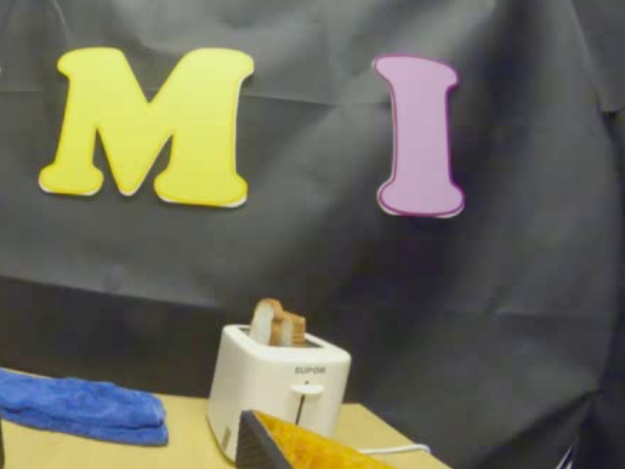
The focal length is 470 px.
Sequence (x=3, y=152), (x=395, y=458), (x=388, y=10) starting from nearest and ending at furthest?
(x=395, y=458) < (x=3, y=152) < (x=388, y=10)

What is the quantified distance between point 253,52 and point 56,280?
564mm

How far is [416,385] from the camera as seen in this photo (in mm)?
712

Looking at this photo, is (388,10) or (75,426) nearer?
(75,426)

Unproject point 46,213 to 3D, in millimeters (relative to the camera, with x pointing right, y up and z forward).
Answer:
(-428, 37, 652)

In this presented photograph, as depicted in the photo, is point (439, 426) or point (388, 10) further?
point (388, 10)

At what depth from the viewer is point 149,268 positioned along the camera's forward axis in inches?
26.28

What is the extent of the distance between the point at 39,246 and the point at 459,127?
743 mm

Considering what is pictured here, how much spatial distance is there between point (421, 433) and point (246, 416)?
2.202 ft

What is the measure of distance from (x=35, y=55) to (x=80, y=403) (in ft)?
2.399

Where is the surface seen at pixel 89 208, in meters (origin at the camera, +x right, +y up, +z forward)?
(-0.353, 0.048, 0.667)

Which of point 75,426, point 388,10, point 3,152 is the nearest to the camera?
point 75,426

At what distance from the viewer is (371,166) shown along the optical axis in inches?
28.43

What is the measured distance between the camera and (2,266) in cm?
62.0

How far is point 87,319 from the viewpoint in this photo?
0.643 metres

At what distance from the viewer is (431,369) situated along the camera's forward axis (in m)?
0.712

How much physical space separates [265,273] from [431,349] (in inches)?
12.13

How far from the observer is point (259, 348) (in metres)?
0.493

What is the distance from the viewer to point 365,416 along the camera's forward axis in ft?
2.234

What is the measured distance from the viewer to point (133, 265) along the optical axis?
66.3 centimetres

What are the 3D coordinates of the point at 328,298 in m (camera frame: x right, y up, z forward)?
(0.028, -0.109, 0.704)

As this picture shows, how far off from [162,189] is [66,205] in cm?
16.4
